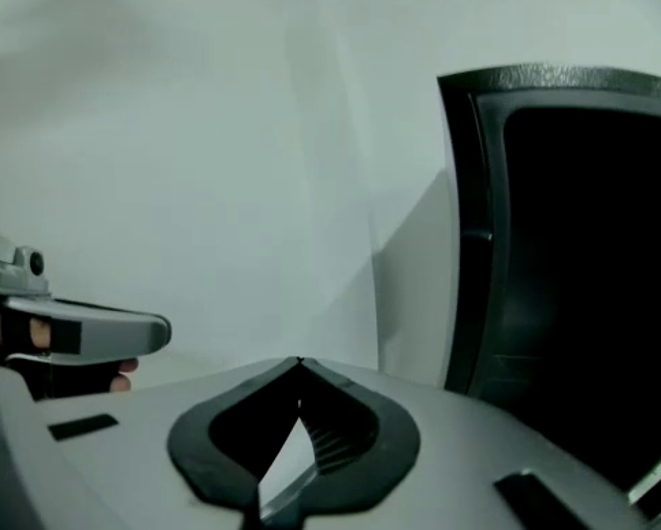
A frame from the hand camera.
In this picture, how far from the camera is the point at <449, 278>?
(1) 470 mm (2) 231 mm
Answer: 1
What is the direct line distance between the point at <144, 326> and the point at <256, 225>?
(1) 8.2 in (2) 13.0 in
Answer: 2
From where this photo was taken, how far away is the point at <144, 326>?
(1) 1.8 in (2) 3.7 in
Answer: 2
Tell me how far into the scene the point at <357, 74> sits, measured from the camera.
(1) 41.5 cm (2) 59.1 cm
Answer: 1
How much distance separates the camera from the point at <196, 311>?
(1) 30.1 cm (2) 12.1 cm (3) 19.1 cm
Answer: 1
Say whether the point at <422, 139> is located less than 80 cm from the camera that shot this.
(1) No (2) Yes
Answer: 2
